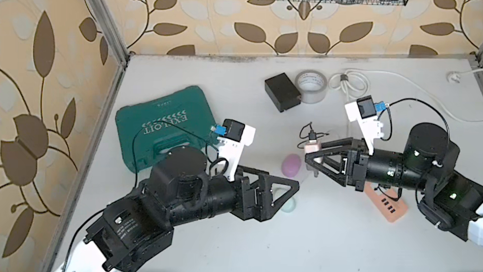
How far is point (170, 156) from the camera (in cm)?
49.3
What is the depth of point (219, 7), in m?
1.117
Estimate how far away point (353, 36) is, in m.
1.205
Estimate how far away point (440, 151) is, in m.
0.532
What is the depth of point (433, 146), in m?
0.540
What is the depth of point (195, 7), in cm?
111.8
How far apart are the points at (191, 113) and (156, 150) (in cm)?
13.5
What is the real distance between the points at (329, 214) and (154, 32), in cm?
76.3
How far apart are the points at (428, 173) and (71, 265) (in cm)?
49.2
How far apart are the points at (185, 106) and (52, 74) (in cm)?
33.4
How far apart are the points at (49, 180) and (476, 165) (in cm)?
105.2
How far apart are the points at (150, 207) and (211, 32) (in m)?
0.762
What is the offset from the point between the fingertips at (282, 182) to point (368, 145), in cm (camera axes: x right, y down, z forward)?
13.9, -6.8, -3.7
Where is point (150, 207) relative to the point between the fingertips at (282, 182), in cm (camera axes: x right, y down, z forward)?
-17.9, 0.3, -13.2
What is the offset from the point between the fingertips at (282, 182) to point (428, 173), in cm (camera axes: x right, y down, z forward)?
21.7, -3.2, -8.0
